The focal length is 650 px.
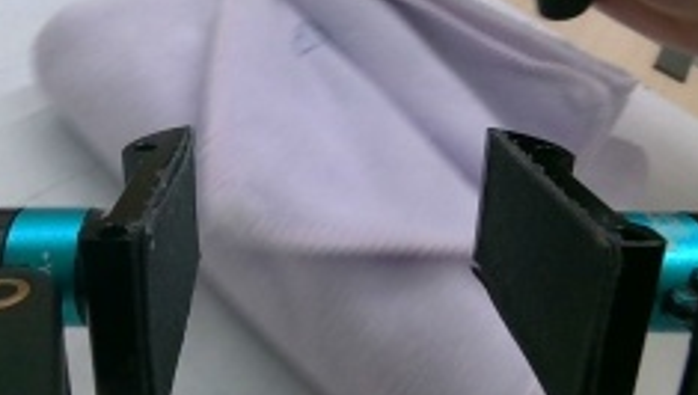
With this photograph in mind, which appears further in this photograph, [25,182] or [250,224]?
[25,182]

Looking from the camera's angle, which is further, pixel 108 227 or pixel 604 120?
pixel 604 120

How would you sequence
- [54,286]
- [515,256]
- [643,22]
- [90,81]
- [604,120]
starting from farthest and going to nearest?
[643,22], [604,120], [90,81], [515,256], [54,286]

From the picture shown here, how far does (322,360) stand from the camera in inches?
6.68

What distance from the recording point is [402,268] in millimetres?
165

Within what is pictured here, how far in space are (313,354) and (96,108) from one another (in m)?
0.10

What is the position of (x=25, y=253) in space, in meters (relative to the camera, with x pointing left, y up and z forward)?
(0.039, -0.007, 0.074)

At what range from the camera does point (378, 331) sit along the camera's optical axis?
0.527 feet

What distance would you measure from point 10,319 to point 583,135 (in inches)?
7.91

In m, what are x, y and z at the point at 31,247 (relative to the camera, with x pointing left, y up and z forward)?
(0.038, -0.006, 0.075)

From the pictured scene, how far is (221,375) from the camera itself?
181 millimetres

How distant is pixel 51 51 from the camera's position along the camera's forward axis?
0.20 meters

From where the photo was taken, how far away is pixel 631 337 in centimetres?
7.7

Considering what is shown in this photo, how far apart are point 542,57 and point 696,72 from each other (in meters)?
0.26

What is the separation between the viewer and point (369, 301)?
161mm

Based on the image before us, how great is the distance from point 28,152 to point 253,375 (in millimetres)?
108

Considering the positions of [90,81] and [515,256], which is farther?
[90,81]

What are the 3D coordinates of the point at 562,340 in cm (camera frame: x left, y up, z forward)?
(-2.6, -1.7, 8.4)

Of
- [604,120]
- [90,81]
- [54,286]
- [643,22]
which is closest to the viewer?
[54,286]

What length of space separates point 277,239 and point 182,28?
0.09 meters

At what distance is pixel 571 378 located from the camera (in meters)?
0.08

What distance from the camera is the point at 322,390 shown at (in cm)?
18.8

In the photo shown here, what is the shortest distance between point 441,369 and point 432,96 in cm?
10.0
